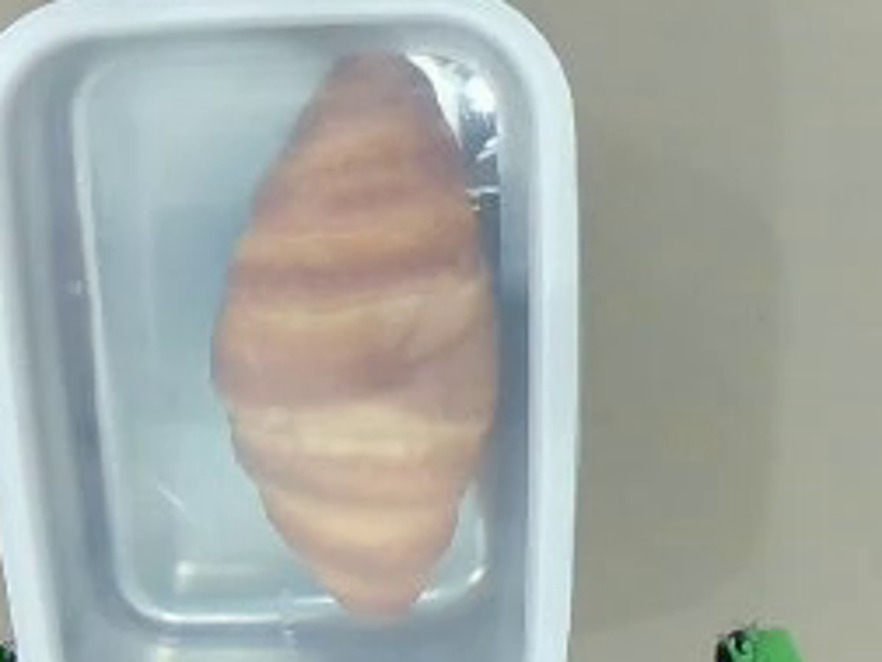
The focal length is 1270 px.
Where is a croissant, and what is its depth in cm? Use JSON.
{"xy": [362, 302], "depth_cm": 29.1}
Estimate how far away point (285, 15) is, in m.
0.27
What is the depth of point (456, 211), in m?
0.29
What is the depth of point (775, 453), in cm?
34.6
